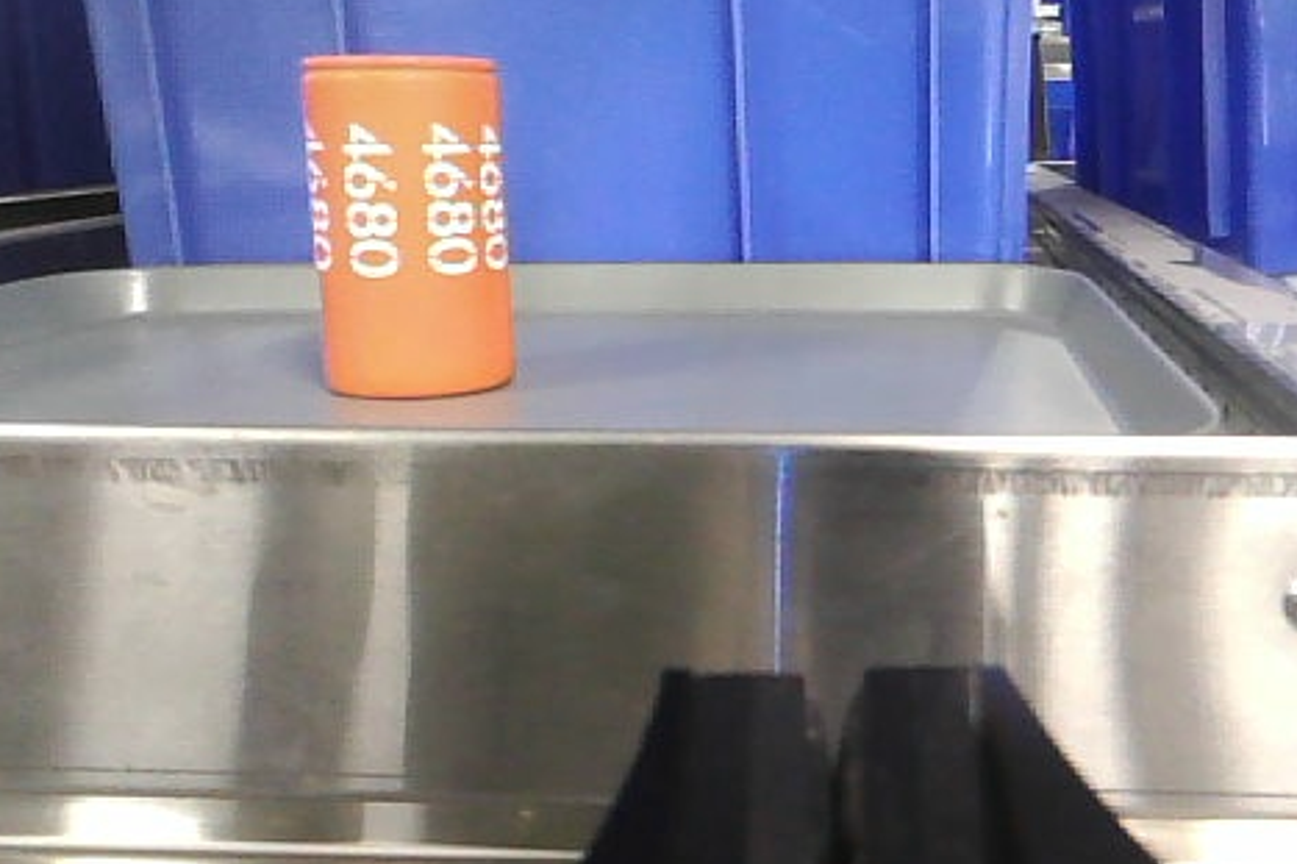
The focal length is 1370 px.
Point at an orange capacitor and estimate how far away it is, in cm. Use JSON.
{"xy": [406, 226], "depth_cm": 32.7}
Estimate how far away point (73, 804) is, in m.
0.246
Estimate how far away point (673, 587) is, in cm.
23.3
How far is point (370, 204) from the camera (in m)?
0.325
